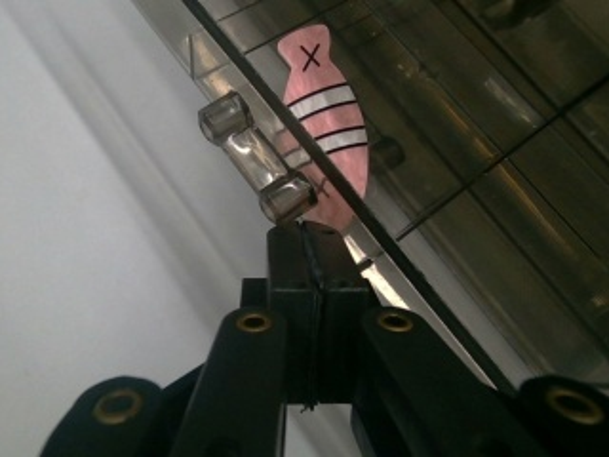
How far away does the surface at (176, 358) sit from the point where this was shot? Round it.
13 cm.
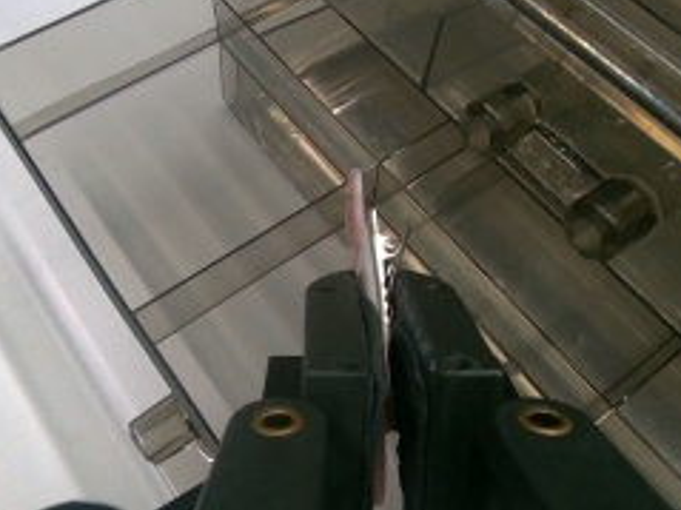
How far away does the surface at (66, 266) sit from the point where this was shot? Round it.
18 cm.
